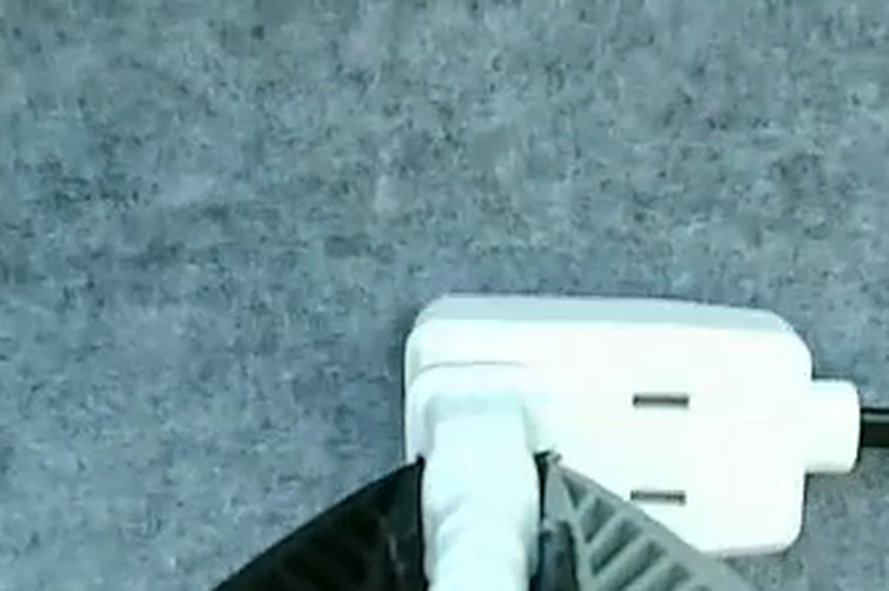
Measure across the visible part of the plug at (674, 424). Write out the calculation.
Real size ≈ 5.6 cm
Opposite edges: (405, 395), (858, 445)
Size in pixels = √((858 - 405)² + (445 - 395)²) = 456 px
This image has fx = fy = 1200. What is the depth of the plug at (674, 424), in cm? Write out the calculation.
Distance = focal length · real size / size in pixels = 1200 · 5.6 / 456 = 14.7 cm
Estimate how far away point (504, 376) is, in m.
0.14
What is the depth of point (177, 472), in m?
0.17
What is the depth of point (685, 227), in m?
0.16
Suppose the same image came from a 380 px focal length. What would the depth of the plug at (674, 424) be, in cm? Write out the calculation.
Distance = focal length · real size / size in pixels = 380 · 5.6 / 456 = 4.7 cm
